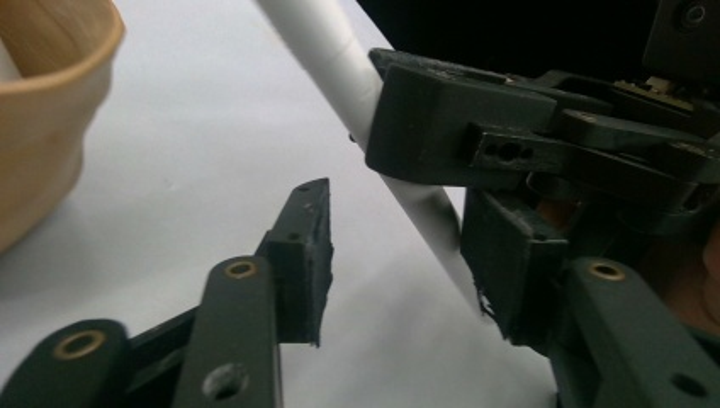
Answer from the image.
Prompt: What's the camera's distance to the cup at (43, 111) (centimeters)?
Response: 7.4 centimetres

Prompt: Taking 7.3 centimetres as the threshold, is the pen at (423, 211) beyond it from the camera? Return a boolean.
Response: true

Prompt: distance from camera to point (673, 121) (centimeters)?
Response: 11.5 centimetres

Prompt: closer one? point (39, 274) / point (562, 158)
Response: point (562, 158)

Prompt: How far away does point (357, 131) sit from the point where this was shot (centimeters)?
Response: 8.6 centimetres

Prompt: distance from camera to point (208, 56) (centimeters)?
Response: 23.7 centimetres

